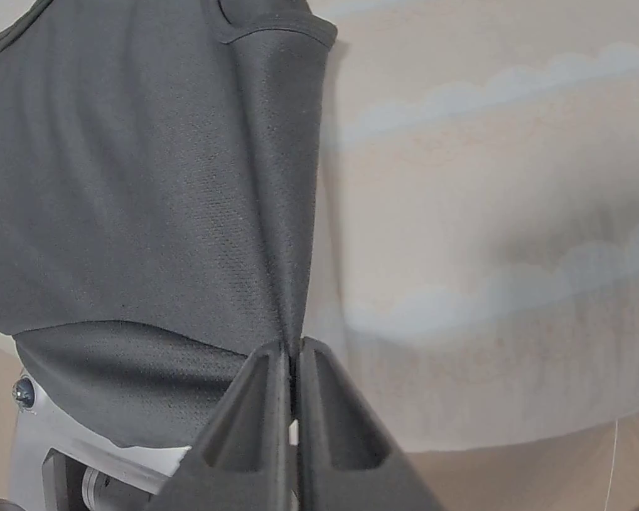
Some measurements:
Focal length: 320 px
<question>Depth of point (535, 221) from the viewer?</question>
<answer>From the lens, point (535, 221) is about 10.4 cm away.</answer>
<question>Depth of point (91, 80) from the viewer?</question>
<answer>From the lens, point (91, 80) is about 16.9 cm away.</answer>
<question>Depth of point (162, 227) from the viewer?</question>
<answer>From the lens, point (162, 227) is about 13.4 cm away.</answer>
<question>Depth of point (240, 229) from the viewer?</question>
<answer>From the lens, point (240, 229) is about 11.9 cm away.</answer>
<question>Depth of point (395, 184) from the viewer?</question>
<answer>From the lens, point (395, 184) is about 11.8 cm away.</answer>
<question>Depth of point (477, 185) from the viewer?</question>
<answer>From the lens, point (477, 185) is about 11.0 cm away.</answer>
